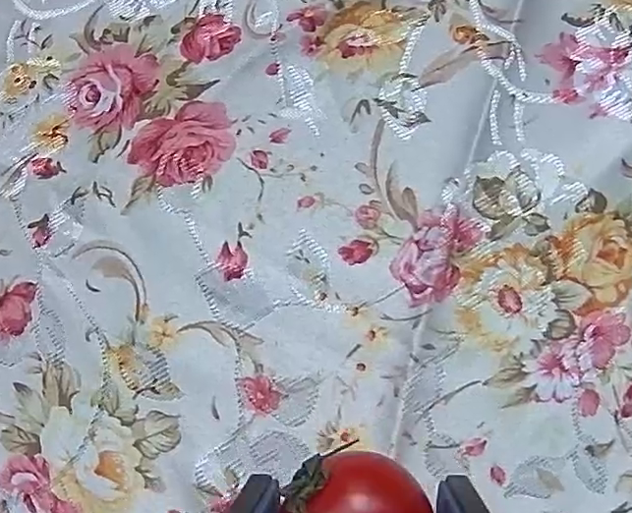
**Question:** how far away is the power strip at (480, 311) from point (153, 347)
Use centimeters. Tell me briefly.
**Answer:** The camera can't see the power strip from here.

**Question:** Point to the flowered tablecloth, then give the depth in centimeters.
**Answer:** (258, 125), 19.1 centimeters

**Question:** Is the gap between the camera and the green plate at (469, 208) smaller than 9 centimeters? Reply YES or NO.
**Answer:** I can't tell, because I don't see any green plate.

